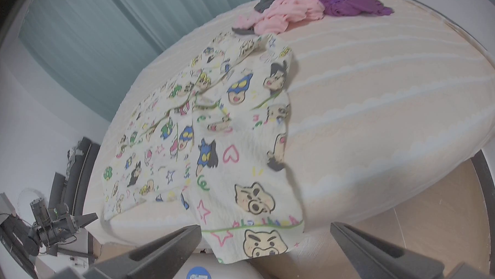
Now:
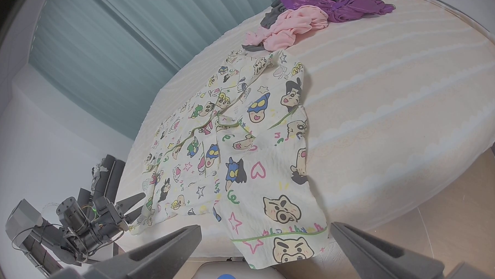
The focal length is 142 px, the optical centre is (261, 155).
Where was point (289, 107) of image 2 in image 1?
[272, 91]
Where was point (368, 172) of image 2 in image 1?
[351, 164]
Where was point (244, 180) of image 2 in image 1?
[215, 164]
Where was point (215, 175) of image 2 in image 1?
[187, 159]
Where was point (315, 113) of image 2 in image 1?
[298, 98]
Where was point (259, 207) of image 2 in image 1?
[230, 195]
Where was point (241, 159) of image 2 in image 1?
[213, 141]
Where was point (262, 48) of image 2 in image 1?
[252, 32]
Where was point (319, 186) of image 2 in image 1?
[297, 175]
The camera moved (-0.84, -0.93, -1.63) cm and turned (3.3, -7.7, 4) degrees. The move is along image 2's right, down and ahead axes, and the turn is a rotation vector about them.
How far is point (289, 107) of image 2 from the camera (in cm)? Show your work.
In image 1: (272, 91)
Lens distortion: small
Corrected for the turn = (272, 91) rotated by (-3.3, 7.7, -4) degrees = (287, 98)
Disparity in y = 98 - 107 = -9 px, too small to triangulate
Depth ≈ 21.6 cm
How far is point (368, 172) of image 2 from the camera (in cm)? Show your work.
In image 1: (351, 164)
Lens distortion: too large to triangulate
Depth ≈ 13.5 cm
